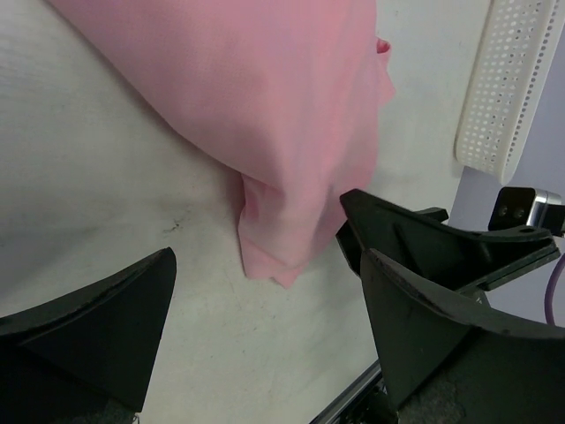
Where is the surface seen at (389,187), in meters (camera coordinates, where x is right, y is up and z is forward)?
(0.136, 0.035, 0.431)

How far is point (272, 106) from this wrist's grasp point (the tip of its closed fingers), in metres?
0.068

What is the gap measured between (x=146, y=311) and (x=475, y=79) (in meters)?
0.636

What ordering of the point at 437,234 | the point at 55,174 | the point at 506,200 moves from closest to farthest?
the point at 55,174 → the point at 437,234 → the point at 506,200

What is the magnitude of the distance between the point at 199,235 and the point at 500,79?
0.559 metres

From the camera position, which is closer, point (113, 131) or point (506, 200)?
point (113, 131)

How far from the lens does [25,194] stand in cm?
13.5

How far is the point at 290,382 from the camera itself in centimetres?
37.1

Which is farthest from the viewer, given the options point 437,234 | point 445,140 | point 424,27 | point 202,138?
point 445,140

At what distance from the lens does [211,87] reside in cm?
14.6

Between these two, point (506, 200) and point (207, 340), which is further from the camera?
point (506, 200)

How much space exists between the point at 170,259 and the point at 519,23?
24.77 inches

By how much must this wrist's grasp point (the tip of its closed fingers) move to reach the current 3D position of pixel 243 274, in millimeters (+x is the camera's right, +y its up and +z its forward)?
(-23, -26, 106)

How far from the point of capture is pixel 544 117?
0.694 meters

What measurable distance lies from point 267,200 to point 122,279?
0.112m

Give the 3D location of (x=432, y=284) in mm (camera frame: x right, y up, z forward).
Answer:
(44, -20, 100)

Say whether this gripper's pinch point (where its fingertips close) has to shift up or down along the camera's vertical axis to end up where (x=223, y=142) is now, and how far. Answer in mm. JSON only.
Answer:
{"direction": "up", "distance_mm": 53}

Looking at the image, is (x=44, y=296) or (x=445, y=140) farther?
(x=445, y=140)

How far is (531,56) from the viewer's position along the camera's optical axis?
1.658 ft

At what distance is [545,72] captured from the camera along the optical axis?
2.206 ft

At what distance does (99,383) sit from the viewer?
0.087 metres

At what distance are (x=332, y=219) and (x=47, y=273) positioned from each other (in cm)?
18.4

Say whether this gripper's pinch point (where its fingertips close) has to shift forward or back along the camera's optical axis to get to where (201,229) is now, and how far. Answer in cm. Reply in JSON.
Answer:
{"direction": "forward", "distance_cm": 6.2}

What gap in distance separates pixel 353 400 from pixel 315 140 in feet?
1.637

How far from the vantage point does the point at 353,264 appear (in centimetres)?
31.2

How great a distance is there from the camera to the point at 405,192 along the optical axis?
0.479 meters

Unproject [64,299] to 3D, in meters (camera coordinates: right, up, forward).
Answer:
(-0.058, -0.022, 0.092)
